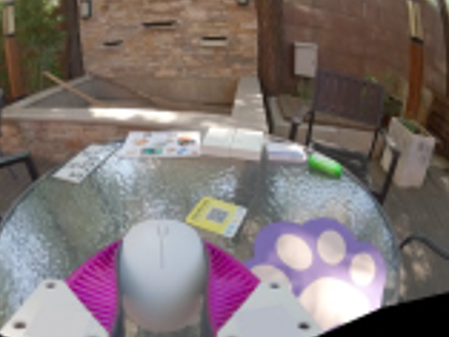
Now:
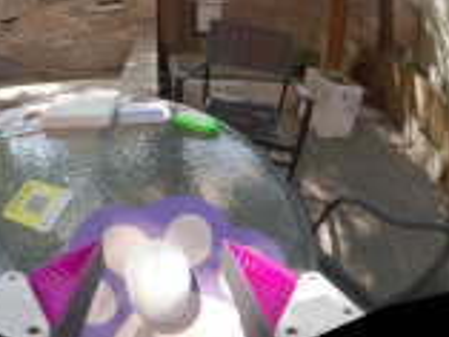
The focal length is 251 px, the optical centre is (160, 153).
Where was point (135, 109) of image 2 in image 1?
[279, 149]
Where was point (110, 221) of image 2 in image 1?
[280, 231]
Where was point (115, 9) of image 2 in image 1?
[219, 46]
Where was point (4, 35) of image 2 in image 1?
[107, 57]
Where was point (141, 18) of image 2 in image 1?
[244, 57]
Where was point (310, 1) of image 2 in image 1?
[392, 47]
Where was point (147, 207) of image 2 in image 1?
[303, 224]
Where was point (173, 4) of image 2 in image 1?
[273, 45]
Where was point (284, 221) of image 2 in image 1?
[384, 240]
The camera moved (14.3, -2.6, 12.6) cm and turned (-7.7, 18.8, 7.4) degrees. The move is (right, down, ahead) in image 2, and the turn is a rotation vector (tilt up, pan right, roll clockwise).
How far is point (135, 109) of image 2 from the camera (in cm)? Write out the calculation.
Match in image 1: (279, 149)
Lens distortion: too large to triangulate
Estimated depth ≈ 52.3 cm
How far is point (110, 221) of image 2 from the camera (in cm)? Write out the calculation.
Match in image 1: (280, 231)
Lens distortion: too large to triangulate
Estimated depth ≈ 30.5 cm
